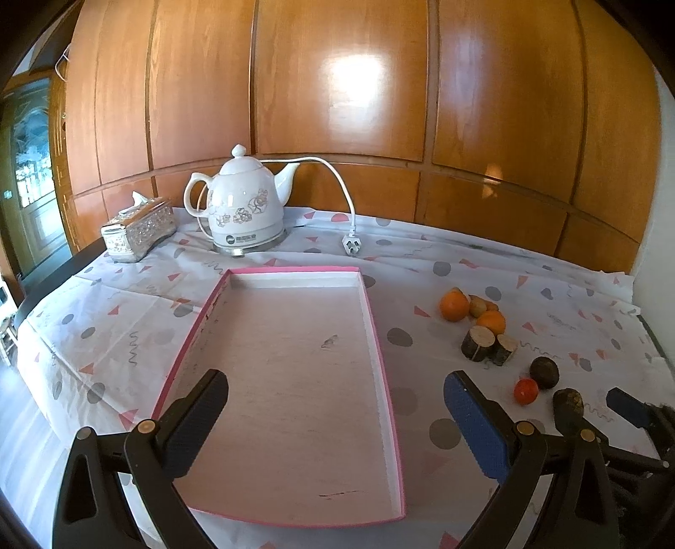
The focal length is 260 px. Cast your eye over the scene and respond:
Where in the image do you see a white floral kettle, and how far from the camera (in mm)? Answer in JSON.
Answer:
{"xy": [245, 207], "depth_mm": 404}

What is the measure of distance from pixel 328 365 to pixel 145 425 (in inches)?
7.76

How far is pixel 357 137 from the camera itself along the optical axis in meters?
0.458

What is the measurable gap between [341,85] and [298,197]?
0.273 meters

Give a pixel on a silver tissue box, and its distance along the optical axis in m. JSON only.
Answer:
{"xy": [139, 230], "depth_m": 0.436}

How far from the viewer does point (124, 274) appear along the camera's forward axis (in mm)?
399

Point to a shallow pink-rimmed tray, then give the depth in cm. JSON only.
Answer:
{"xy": [373, 334], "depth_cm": 24.3}

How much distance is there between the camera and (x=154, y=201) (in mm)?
481

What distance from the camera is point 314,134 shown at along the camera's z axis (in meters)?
0.471

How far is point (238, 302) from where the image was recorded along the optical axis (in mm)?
325

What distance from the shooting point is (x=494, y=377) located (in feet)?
0.775

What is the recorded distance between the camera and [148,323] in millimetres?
288

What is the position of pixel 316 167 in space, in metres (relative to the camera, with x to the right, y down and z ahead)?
(-0.041, -0.271, 0.512)

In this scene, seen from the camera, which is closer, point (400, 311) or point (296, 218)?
point (400, 311)

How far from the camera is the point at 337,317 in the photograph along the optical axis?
1.004ft

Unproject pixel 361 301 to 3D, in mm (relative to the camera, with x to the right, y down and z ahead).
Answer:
(33, 10, 321)

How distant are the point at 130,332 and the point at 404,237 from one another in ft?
1.694

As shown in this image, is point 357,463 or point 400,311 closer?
point 357,463

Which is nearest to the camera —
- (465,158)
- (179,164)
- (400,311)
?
(400,311)

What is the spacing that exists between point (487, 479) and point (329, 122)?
23.83 inches
